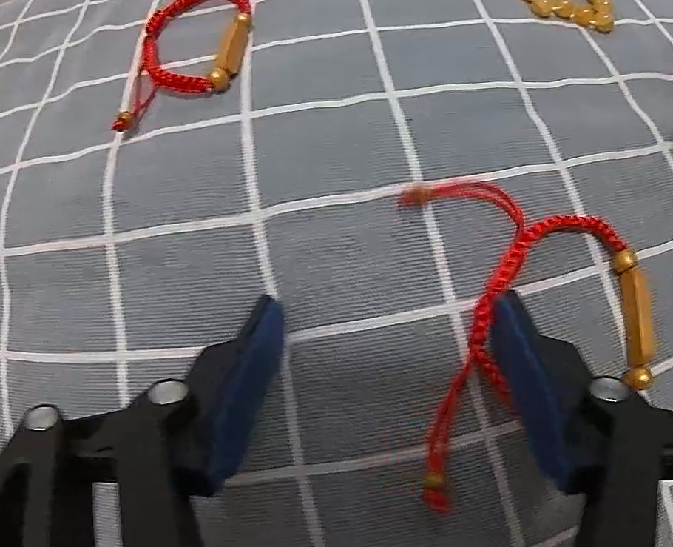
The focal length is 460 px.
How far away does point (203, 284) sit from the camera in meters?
0.128

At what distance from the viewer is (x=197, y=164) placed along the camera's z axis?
0.139 metres

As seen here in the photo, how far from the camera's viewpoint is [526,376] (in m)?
0.087

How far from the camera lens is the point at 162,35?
0.550 ft

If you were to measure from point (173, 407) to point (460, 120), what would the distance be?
12.3 centimetres

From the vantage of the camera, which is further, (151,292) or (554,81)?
(554,81)

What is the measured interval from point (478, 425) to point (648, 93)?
15.0 cm

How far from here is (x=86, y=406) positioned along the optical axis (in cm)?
12.1

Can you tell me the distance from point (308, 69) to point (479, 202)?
0.078 m

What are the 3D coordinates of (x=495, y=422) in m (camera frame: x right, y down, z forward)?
(0.041, 0.041, 0.112)

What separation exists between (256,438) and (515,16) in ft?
0.619

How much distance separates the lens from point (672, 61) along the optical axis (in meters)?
0.152

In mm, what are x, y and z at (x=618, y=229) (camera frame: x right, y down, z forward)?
(91, -11, 127)

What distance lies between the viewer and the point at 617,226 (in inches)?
5.01

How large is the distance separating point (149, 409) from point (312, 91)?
0.380ft

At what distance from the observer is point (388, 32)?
15.9cm

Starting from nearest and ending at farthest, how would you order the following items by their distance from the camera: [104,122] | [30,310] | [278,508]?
[278,508] → [30,310] → [104,122]

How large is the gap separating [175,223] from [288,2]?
0.365 ft

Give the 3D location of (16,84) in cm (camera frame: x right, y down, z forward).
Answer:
(-16.1, -8.2, 16.8)

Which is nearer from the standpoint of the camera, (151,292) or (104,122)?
(151,292)

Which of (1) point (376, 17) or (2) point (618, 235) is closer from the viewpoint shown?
(2) point (618, 235)

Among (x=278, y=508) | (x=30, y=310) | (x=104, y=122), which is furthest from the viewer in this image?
(x=104, y=122)

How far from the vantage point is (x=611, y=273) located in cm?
12.2
